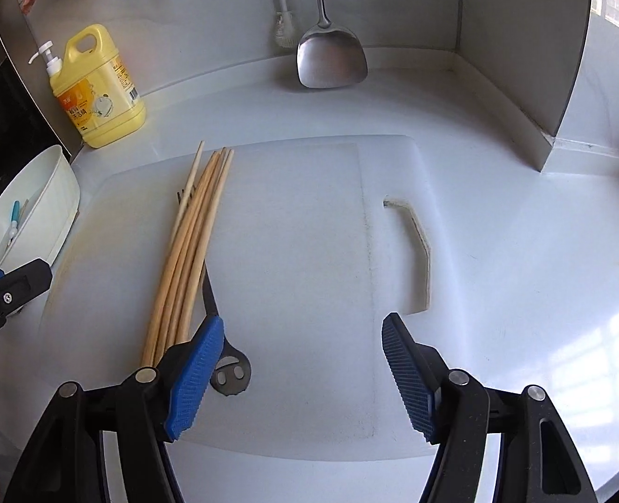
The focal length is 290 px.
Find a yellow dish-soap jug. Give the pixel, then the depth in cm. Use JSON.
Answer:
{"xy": [95, 88], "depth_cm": 30.2}

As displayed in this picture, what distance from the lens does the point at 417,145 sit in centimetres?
25.5

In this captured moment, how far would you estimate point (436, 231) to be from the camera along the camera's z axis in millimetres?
200

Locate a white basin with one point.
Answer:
(55, 195)

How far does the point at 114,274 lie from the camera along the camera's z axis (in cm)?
21.7

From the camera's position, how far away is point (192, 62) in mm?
375

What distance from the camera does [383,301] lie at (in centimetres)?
17.6

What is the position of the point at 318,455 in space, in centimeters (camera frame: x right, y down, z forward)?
(0.6, 11.3, 13.0)

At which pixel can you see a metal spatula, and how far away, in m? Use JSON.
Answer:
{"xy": [329, 55], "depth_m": 0.314}

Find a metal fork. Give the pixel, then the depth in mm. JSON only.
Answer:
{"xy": [213, 302], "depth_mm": 186}

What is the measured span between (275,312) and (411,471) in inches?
5.17

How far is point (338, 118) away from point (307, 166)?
4.08 inches

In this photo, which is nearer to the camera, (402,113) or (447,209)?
(447,209)

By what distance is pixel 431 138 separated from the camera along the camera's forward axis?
0.890ft

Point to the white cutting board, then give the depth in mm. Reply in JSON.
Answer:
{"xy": [301, 233], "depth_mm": 211}

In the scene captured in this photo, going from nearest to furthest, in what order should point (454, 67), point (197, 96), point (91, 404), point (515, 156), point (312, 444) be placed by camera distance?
1. point (91, 404)
2. point (312, 444)
3. point (515, 156)
4. point (454, 67)
5. point (197, 96)

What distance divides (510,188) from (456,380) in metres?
0.237

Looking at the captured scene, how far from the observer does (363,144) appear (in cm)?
26.1

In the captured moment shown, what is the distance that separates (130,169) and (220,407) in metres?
0.314

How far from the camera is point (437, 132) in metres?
0.276

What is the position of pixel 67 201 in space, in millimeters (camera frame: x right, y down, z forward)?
(-314, -65, 269)

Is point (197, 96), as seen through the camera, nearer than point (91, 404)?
No
